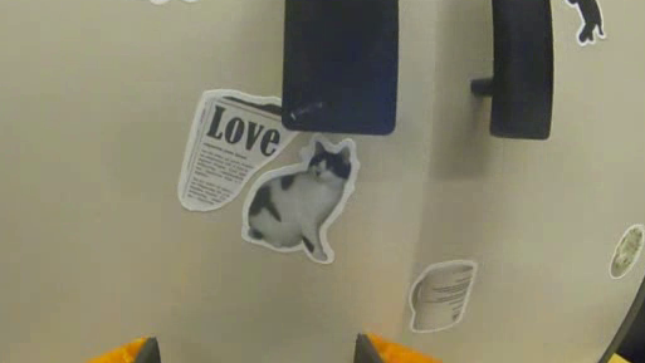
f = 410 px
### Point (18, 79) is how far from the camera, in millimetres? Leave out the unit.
131

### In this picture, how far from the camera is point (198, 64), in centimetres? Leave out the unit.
14.0

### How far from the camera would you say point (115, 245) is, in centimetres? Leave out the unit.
15.7

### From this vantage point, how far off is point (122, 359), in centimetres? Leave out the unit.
12.5

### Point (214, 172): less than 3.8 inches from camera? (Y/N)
N

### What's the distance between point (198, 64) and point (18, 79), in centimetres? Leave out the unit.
8.4

